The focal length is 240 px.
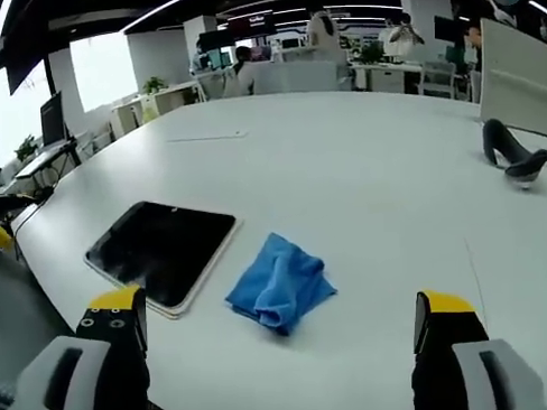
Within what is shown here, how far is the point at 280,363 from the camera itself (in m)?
0.165

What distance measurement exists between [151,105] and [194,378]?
4530mm

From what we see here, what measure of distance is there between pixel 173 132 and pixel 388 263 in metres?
0.811

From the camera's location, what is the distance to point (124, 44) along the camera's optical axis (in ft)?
12.468

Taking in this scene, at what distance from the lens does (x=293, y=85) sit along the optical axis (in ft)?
3.660

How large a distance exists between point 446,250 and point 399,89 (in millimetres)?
2744

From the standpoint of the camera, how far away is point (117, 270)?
259 millimetres

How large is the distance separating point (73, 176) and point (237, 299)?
84.4 cm

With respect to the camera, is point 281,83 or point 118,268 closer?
point 118,268

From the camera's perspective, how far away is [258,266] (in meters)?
0.243

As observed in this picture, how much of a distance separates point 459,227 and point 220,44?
3.858 meters

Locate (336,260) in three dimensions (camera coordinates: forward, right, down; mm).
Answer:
(247, 69, 61)

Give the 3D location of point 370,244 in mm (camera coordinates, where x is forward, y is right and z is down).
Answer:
(255, 112, 47)

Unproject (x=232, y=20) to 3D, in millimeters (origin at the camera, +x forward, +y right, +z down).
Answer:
(2327, -523, -2365)

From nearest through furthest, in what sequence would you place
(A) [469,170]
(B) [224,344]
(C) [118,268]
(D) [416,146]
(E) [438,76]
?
1. (B) [224,344]
2. (C) [118,268]
3. (A) [469,170]
4. (D) [416,146]
5. (E) [438,76]

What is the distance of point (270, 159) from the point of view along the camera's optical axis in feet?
1.543

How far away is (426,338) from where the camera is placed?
6.8 cm

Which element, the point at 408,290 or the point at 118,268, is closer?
the point at 408,290

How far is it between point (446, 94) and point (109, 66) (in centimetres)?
632.0

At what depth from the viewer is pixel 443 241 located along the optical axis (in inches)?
9.16

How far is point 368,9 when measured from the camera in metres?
4.008

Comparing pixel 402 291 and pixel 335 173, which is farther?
pixel 335 173

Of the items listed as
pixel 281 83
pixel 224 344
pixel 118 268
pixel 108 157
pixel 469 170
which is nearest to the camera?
pixel 224 344
